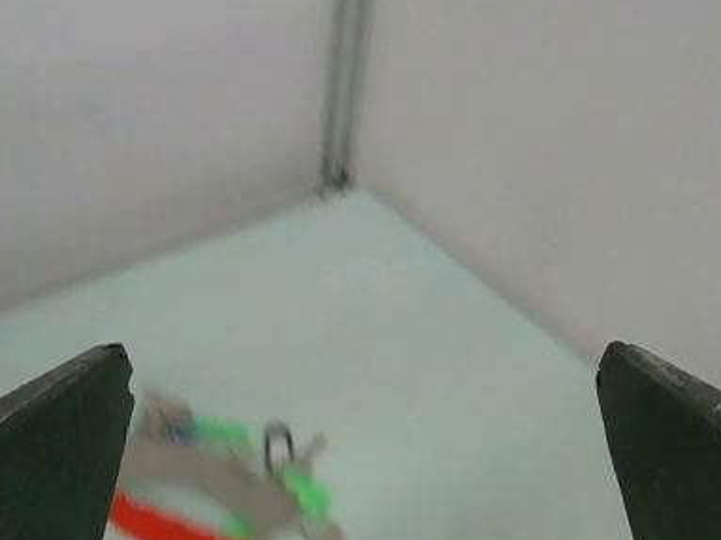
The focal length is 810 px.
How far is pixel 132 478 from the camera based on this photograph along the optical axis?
614 millimetres

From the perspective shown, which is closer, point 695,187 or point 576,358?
point 695,187

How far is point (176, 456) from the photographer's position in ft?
2.083

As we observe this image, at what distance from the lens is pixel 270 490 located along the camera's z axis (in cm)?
62.0

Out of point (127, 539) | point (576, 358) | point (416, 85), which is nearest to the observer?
point (127, 539)

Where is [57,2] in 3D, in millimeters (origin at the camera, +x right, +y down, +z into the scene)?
(-252, -223, 673)

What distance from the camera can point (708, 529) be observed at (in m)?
0.103

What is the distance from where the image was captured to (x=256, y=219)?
95.7 centimetres

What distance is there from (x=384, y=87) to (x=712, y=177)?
14.99 inches

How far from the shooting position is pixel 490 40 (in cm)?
73.3

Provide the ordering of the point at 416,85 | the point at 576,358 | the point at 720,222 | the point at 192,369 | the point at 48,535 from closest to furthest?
the point at 48,535, the point at 720,222, the point at 192,369, the point at 576,358, the point at 416,85

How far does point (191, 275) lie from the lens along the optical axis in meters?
0.803

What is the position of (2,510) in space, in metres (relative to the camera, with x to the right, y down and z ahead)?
(-0.043, 0.029, 0.098)

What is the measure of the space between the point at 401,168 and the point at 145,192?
0.902 feet

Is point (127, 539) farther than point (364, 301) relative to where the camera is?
No

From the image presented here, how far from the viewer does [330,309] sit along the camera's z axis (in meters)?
0.786

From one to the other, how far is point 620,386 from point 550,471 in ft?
1.819

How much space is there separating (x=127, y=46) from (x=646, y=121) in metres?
0.456

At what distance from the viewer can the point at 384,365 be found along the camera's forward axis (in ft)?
2.414

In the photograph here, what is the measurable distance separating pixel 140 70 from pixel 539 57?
0.365 m

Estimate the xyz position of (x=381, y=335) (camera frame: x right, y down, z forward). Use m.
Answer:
(0.020, 0.062, 0.765)

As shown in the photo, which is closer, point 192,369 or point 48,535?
point 48,535

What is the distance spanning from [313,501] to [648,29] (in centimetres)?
43.8
